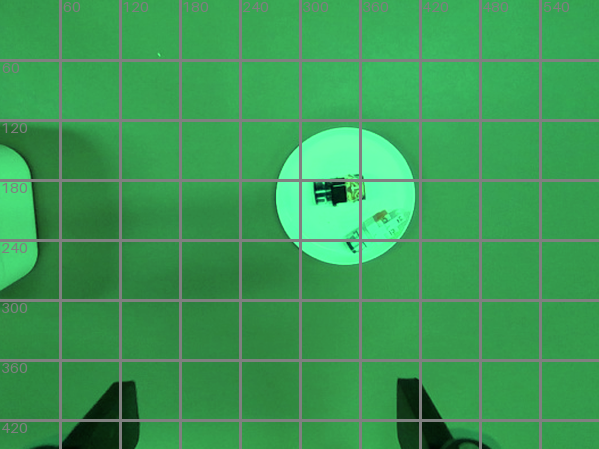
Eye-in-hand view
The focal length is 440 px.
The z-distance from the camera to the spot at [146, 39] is 58.0 centimeters.
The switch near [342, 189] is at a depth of 57.9 centimeters.
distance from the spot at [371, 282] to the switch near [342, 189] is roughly 14.5 centimeters
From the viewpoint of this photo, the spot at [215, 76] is 58.4 centimeters away.
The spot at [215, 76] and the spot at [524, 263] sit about 49.3 centimeters from each other.
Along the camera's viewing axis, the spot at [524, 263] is 60.9 centimeters out.
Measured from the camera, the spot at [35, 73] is 59.7 centimeters away.
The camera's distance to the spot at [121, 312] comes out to 66.1 centimeters.
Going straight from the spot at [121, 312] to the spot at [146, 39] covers 39.3 centimeters.
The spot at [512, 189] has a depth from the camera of 59.0 centimeters.
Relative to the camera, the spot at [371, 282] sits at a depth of 62.8 centimeters.
